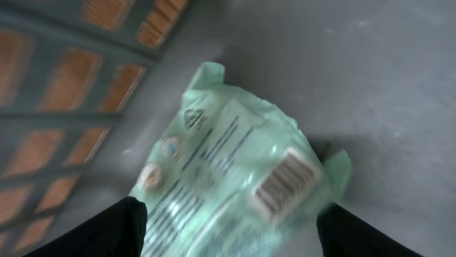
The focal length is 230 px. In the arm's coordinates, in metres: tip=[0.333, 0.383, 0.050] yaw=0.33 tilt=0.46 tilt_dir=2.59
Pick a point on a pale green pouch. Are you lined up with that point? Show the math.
Pale green pouch: pixel (235, 178)
Spot straight below the gripper: (227, 210)
Gap right in the picture ~ 0.004 m
Gap up in the picture ~ 0.014 m
Picture right, in the arm's axes = (cos(yaw), sin(yaw)) = (cos(0.33), sin(0.33)) = (0.946, 0.324)
Picture up, in the arm's axes = (-sin(yaw), cos(yaw)) = (-0.324, 0.946)
Move = gap right * picture right + gap up * picture up = 0.004 * (0.946, 0.324) + 0.014 * (-0.324, 0.946) = (-0.001, 0.015) m
Goal = tip + move = (0.333, 0.383) + (-0.001, 0.015) = (0.332, 0.398) m
Distance to move = sqrt((-0.001)**2 + 0.015**2) = 0.015 m
Lined up (within 0.02 m)? 0.015 < 0.02, so yes
